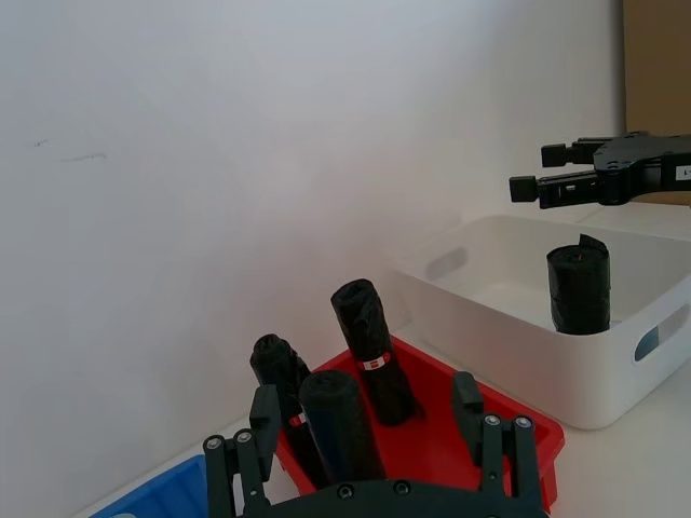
### How far into the scene is the point at (608, 67), counting from the camera? Measure in m. Format: JSON
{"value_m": 0.784}

### I need to know: is the point at (599, 157) over 0.6 metres from the camera? Format: JSON
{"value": false}

### What's the z-distance of the point at (156, 462) from the camera? Measure in m. Format: JSON
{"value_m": 0.492}

### Tell me the distance from the camera to the point at (209, 198). Measure in m. Format: JSON
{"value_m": 0.479}

### Of the two, the point at (442, 419) and the point at (566, 199), which one is farther back? Format: JSON
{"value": "point at (442, 419)"}

### depth of the point at (325, 394)
Measure in m. Format: JSON
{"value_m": 0.274}

